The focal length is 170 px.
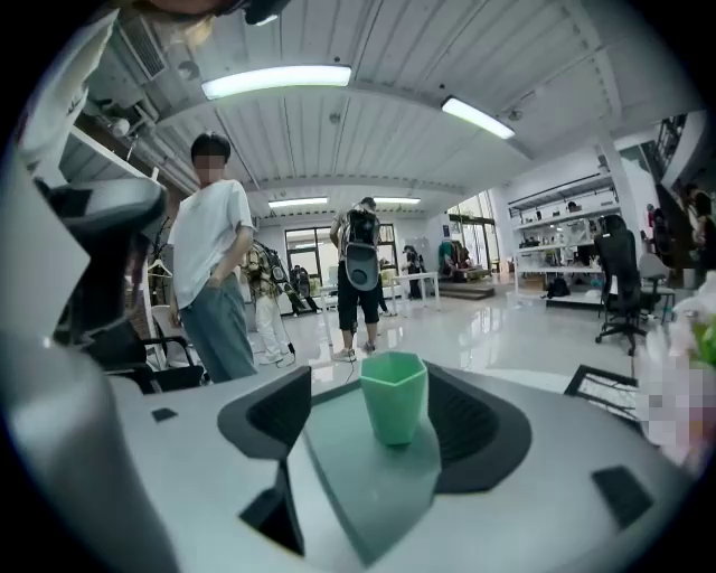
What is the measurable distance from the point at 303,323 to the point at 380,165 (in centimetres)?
368.9

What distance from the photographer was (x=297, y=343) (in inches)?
96.03

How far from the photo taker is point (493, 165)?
253.5 centimetres

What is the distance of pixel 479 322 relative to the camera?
2.17m

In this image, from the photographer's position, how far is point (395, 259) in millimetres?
5263

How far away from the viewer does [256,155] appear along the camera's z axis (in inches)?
78.22

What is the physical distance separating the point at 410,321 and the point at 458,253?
4.06 meters

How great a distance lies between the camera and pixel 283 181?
9.245ft

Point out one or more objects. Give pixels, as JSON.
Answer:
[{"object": "tray", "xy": [369, 494]}, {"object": "cup", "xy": [394, 395]}]

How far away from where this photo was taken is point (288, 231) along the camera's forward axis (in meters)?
4.68

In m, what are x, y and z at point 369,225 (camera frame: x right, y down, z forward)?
(0.077, -0.561, 1.502)

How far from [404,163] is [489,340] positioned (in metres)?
3.27

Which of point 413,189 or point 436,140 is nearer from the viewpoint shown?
point 436,140

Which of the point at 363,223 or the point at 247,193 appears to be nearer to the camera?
the point at 363,223

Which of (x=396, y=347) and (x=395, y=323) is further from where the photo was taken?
(x=395, y=323)

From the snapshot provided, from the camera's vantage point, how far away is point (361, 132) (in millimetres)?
1952

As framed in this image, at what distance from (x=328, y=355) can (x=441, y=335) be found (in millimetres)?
1463

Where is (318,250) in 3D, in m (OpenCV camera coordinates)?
(-1.301, -1.090, 4.937)
